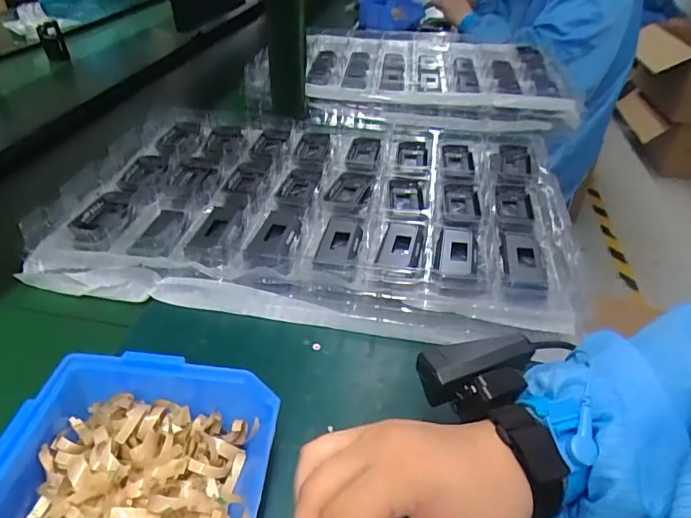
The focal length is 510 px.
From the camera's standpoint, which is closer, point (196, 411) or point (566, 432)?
point (566, 432)

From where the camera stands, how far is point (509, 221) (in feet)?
1.60

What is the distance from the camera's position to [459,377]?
30.2cm

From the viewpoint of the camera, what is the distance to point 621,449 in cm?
26.4

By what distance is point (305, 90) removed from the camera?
2.497 ft

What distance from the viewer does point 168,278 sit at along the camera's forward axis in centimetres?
45.0

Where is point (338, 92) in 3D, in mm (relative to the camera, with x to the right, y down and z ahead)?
(-10, -244, 742)

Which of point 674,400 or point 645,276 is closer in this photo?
point 674,400

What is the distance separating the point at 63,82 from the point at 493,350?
3.486 ft

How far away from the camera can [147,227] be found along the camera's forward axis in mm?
513

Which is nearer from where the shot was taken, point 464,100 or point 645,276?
point 464,100

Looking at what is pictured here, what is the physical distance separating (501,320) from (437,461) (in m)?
0.19

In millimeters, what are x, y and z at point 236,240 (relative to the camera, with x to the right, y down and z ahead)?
(-100, -17, 468)

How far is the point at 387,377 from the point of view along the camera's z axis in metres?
0.40

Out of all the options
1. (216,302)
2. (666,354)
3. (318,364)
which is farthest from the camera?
(216,302)

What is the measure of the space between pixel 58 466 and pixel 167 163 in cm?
38.1

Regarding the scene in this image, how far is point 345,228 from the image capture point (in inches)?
19.05

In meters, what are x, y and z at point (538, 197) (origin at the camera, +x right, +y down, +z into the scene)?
(0.204, -0.066, 0.539)

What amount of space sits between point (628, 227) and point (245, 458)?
1749 mm

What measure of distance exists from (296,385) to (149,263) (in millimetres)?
181

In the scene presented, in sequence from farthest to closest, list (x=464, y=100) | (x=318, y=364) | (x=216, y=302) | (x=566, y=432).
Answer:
1. (x=464, y=100)
2. (x=216, y=302)
3. (x=318, y=364)
4. (x=566, y=432)

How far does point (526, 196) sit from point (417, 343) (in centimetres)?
22.1

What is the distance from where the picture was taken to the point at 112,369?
315mm
